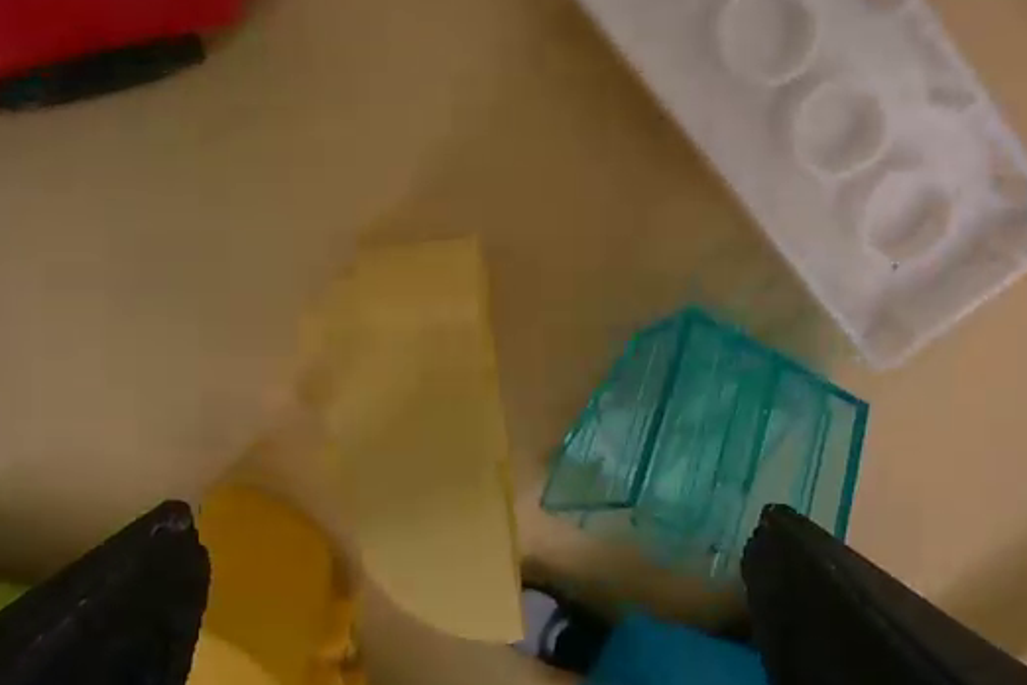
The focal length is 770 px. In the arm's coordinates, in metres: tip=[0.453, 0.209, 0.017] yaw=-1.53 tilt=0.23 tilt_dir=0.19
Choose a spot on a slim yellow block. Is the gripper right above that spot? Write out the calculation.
Slim yellow block: at (422, 449)
Where the gripper would land: (472, 534)
Offset right in the picture ≈ -0.006 m
Offset up in the picture ≈ 0.012 m
Picture right, in the arm's axes = (cos(yaw), sin(yaw)) = (cos(-1.53), sin(-1.53)) = (0.041, -0.999)
Picture up, in the arm's axes = (-sin(yaw), cos(yaw)) = (0.999, 0.041)
Move = offset right × picture right + offset up × picture up = -0.006 × (0.041, -0.999) + 0.012 × (0.999, 0.041) = (0.012, 0.006) m
New position = tip + move = (0.453, 0.209) + (0.012, 0.006) = (0.465, 0.215) m
Distance to move = √(0.012² + 0.006²) = 0.013 m
Lined up (within 0.02 m)? 0.013 < 0.02, so yes
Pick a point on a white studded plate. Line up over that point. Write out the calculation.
White studded plate: at (766, 36)
Where the gripper would land: (472, 534)
Offset right in the picture ≈ 0.039 m
Offset up in the picture ≈ 0.061 m
Picture right, in the arm's axes = (cos(yaw), sin(yaw)) = (cos(-1.53), sin(-1.53)) = (0.041, -0.999)
Picture up, in the arm's axes = (-sin(yaw), cos(yaw)) = (0.999, 0.041)
Move = offset right × picture right + offset up × picture up = 0.039 × (0.041, -0.999) + 0.061 × (0.999, 0.041) = (0.063, -0.036) m
New position = tip + move = (0.453, 0.209) + (0.063, -0.036) = (0.516, 0.173) m
Distance to move = √(0.063² + (-0.036)²) = 0.073 m
Lined up before the move (within 0.02 m)? 0.073 ≥ 0.02, so no
